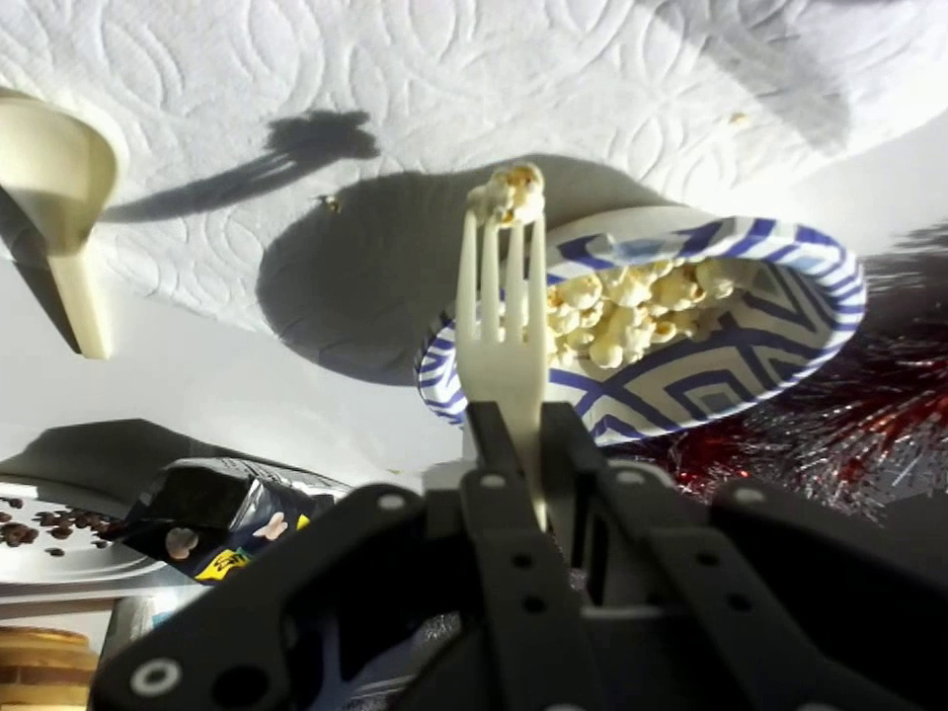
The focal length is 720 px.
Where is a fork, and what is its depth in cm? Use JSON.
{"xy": [501, 354], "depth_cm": 17.8}
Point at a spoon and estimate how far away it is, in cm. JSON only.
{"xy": [48, 159], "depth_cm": 20.3}
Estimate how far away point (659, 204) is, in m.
0.237
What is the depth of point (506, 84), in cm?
19.0
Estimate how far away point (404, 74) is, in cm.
18.5
